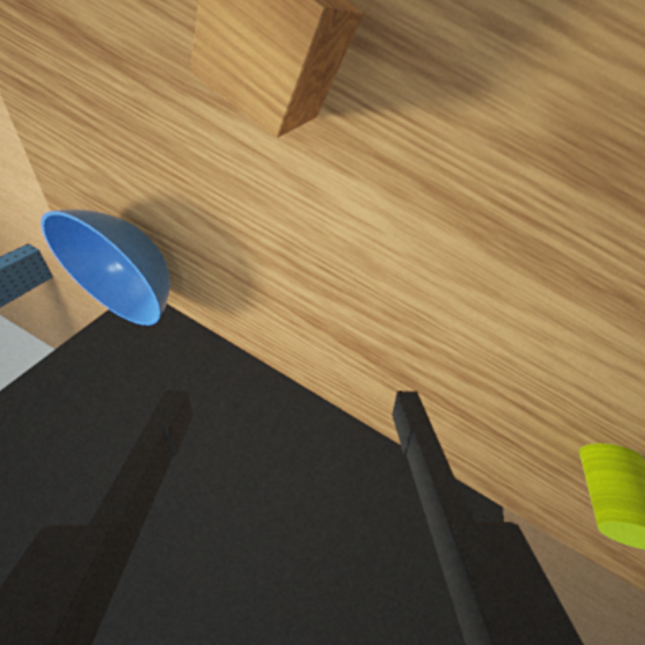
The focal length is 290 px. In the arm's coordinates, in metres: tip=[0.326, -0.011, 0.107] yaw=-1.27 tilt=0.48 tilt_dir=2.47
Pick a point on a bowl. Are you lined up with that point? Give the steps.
Bowl: at (109, 263)
Spot straight below the gripper: (366, 255)
Gap right in the image ~ -0.279 m
Gap up in the image ~ -0.084 m
Image right, in the arm's axes = (cos(yaw), sin(yaw)) = (cos(-1.27), sin(-1.27)) = (0.296, -0.955)
Image up, in the arm's axes = (-sin(yaw), cos(yaw)) = (0.955, 0.296)
Move = gap right * image right + gap up * image up = -0.279 * (0.296, -0.955) + (-0.084) * (0.955, 0.296) = (-0.163, 0.242) m
New position = tip + move = (0.326, -0.011) + (-0.163, 0.242) = (0.163, 0.231) m
Distance to move = sqrt((-0.163)**2 + 0.242**2) = 0.292 m
Lined up (within 0.02 m)? 0.292 >= 0.02, so no
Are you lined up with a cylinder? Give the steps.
Cylinder: at (626, 497)
Spot straight below the gripper: (366, 255)
Gap right in the image ~ 0.206 m
Gap up in the image ~ -0.112 m
Image right, in the arm's axes = (cos(yaw), sin(yaw)) = (cos(-1.27), sin(-1.27)) = (0.296, -0.955)
Image up, in the arm's axes = (-sin(yaw), cos(yaw)) = (0.955, 0.296)
Move = gap right * image right + gap up * image up = 0.206 * (0.296, -0.955) + (-0.112) * (0.955, 0.296) = (-0.046, -0.230) m
New position = tip + move = (0.326, -0.011) + (-0.046, -0.230) = (0.280, -0.241) m
Distance to move = sqrt((-0.046)**2 + (-0.230)**2) = 0.235 m
Lined up (within 0.02 m)? 0.235 >= 0.02, so no
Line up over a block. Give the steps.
Block: at (267, 29)
Spot straight below the gripper: (366, 255)
Gap right in the image ~ -0.041 m
Gap up in the image ~ 0.114 m
Image right, in the arm's axes = (cos(yaw), sin(yaw)) = (cos(-1.27), sin(-1.27)) = (0.296, -0.955)
Image up, in the arm's axes = (-sin(yaw), cos(yaw)) = (0.955, 0.296)
Move = gap right * image right + gap up * image up = -0.041 * (0.296, -0.955) + 0.114 * (0.955, 0.296) = (0.097, 0.073) m
New position = tip + move = (0.326, -0.011) + (0.097, 0.073) = (0.423, 0.062) m
Distance to move = sqrt(0.097**2 + 0.073**2) = 0.121 m
Already lined up (within 0.02 m)? 0.121 >= 0.02, so no
